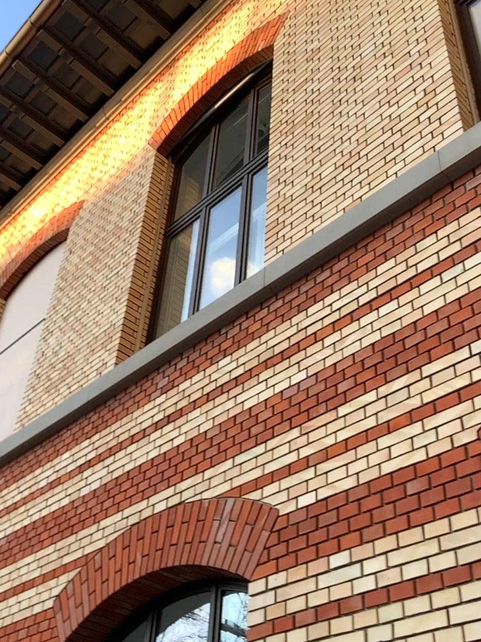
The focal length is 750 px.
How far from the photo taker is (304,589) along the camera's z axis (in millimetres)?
3302

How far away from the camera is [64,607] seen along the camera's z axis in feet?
15.6

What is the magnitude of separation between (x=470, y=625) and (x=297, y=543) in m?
1.00

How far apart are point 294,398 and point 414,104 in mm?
1997

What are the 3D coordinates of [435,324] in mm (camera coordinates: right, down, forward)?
(929, 16, 3543)

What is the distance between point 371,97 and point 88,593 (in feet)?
11.9

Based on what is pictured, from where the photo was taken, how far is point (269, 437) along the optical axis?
4.03 m

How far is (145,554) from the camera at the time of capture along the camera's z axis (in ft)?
14.4

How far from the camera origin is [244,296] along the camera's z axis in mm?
4870

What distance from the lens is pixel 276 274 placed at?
4688 mm

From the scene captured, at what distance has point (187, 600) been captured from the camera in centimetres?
427

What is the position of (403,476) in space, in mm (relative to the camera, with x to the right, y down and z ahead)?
(712, 678, 3226)

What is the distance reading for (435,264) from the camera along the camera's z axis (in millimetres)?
3749

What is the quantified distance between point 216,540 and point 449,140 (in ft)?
8.14

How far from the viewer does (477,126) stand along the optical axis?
385 cm

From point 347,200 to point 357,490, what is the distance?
196cm

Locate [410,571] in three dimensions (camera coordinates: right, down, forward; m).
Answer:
(0.68, 1.01, 2.94)
